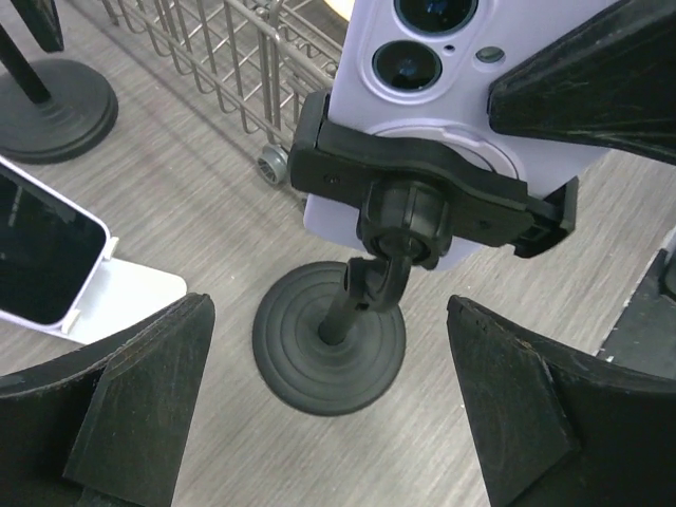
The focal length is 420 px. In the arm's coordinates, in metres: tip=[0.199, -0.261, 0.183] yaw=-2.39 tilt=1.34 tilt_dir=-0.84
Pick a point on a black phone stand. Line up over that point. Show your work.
Black phone stand: at (330, 330)
Where the gripper would land: (316, 382)
Error right in the image ≈ 0.007 m
Error up in the image ≈ 0.028 m
Image right, in the arm's axes = (cos(yaw), sin(yaw)) = (cos(-2.39), sin(-2.39)) = (-0.731, -0.683)
Image up, in the arm's axes = (-sin(yaw), cos(yaw)) = (0.683, -0.731)
Move = error right × image right + error up × image up = 0.007 × (-0.731, -0.683) + 0.028 × (0.683, -0.731) = (0.014, -0.025) m
New position = tip + move = (0.199, -0.261) + (0.014, -0.025) = (0.213, -0.286) m
Length of the move = √(0.014² + (-0.025)²) = 0.029 m
Lined up before the move (within 0.02 m)? 0.029 ≥ 0.02, so no
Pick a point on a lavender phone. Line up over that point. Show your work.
Lavender phone: at (420, 62)
Where the gripper would land: (316, 382)
Error right in the image ≈ 0.017 m
Error up in the image ≈ 0.032 m
Image right, in the arm's axes = (cos(yaw), sin(yaw)) = (cos(-2.39), sin(-2.39)) = (-0.731, -0.683)
Image up, in the arm's axes = (-sin(yaw), cos(yaw)) = (0.683, -0.731)
Move = error right × image right + error up × image up = 0.017 × (-0.731, -0.683) + 0.032 × (0.683, -0.731) = (0.009, -0.035) m
New position = tip + move = (0.199, -0.261) + (0.009, -0.035) = (0.208, -0.296) m
Length of the move = √(0.009² + (-0.035)²) = 0.036 m
Lined up before the move (within 0.02 m)? 0.036 ≥ 0.02, so no
